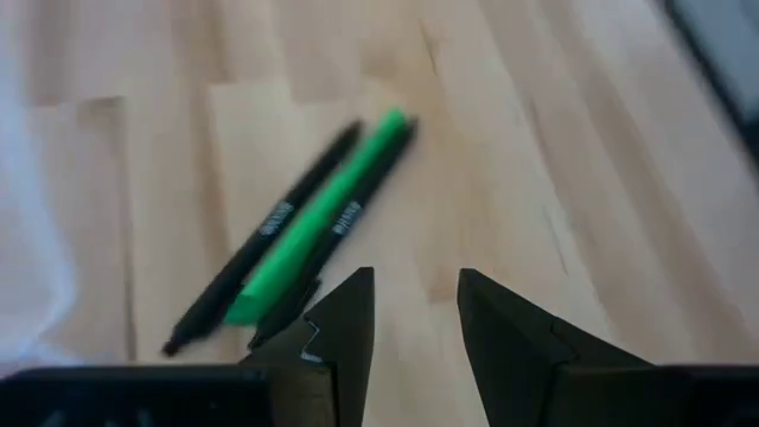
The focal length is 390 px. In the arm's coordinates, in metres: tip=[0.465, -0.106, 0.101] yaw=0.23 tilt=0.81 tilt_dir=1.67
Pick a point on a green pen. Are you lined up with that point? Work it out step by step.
Green pen: pixel (275, 276)
Spot straight below the gripper: (381, 332)
Gap right in the image ≈ -0.051 m
Gap up in the image ≈ 0.022 m
Image right, in the arm's axes = (cos(yaw), sin(yaw)) = (cos(0.23), sin(0.23)) = (0.974, 0.228)
Image up, in the arm's axes = (-sin(yaw), cos(yaw)) = (-0.228, 0.974)
Move = gap right · image right + gap up · image up = -0.051 · (0.974, 0.228) + 0.022 · (-0.228, 0.974) = (-0.055, 0.010) m
Goal = tip + move = (0.465, -0.106) + (-0.055, 0.010) = (0.410, -0.096) m
Distance to move = √((-0.055)² + 0.010²) = 0.056 m
Lined up (within 0.02 m)? 0.056 ≥ 0.02, so no
